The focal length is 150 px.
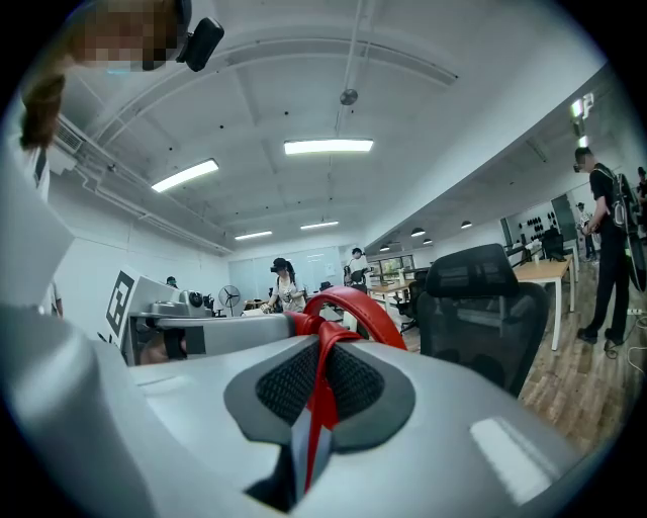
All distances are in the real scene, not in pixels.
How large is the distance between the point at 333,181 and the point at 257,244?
3.667 m

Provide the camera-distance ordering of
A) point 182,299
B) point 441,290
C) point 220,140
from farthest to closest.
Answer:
point 220,140 → point 441,290 → point 182,299

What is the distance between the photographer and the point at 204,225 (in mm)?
4319

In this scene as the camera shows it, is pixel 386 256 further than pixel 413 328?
Yes

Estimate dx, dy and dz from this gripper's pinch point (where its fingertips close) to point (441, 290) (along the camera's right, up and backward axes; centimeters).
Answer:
(48.3, -7.5, -41.4)

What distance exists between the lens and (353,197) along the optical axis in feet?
16.068

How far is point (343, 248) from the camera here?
577.3 centimetres

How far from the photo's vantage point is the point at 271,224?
549.5 centimetres

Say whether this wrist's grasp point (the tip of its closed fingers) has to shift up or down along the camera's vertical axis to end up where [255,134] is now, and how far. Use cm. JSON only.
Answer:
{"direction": "up", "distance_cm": 216.7}

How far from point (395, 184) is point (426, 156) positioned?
44.53 inches

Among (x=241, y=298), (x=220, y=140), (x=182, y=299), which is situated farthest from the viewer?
(x=241, y=298)

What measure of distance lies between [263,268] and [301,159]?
4.027 m

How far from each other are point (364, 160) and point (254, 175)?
2.566 meters

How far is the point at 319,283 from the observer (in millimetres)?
5493

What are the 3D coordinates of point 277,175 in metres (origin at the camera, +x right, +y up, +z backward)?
(-1.077, 1.972, -3.266)

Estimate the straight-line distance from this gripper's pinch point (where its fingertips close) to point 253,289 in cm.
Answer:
597.5

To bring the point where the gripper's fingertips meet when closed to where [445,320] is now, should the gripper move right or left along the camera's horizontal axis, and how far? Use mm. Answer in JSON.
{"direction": "right", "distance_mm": 505}

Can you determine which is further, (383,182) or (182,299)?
(383,182)

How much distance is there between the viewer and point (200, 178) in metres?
2.598

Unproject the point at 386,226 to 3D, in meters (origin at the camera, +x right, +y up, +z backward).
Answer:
(1.776, 0.923, -4.044)

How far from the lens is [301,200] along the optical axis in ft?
15.125

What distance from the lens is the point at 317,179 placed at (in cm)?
369.3

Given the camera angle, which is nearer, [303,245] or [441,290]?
[441,290]

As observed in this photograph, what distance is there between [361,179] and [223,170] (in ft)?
11.244

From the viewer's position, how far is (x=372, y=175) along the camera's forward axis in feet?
12.329

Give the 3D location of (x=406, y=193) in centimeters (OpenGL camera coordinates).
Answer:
(182.5, 142.6, -294.3)

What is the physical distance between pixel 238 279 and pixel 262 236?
1929 millimetres
